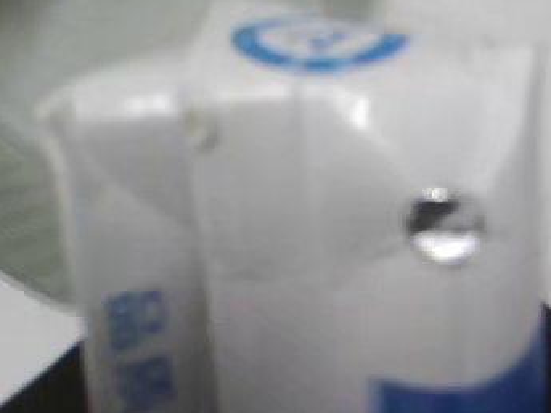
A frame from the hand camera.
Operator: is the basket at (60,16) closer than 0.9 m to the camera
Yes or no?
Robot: yes
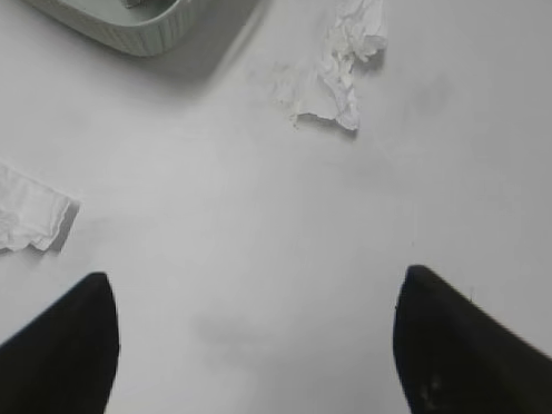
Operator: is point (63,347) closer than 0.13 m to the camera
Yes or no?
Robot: yes
